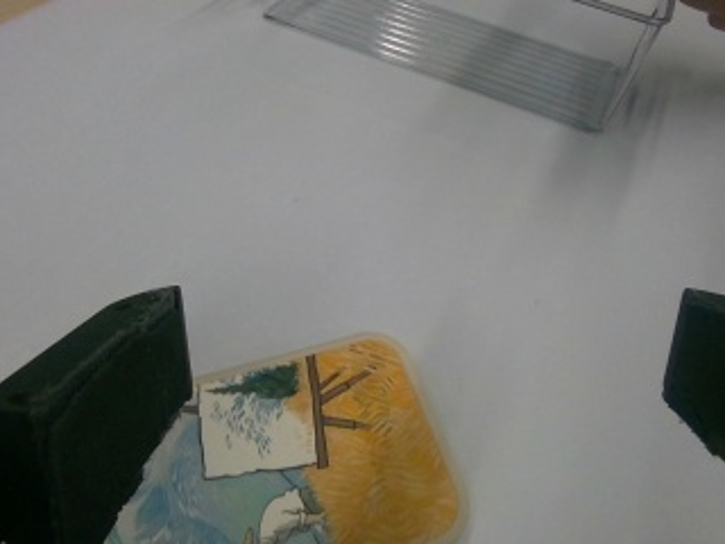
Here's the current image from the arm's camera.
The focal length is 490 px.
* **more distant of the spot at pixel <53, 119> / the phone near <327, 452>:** the spot at pixel <53, 119>
